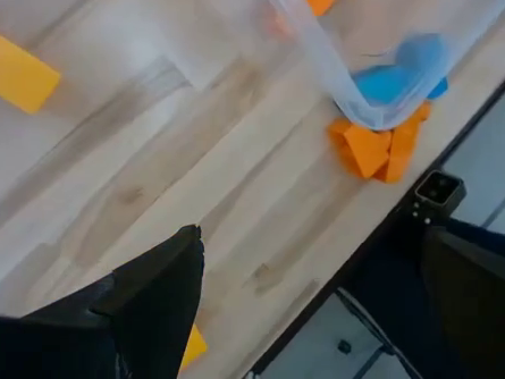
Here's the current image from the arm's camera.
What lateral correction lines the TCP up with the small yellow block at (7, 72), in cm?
Left 17 centimetres.
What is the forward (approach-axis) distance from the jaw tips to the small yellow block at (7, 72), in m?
0.12 metres.
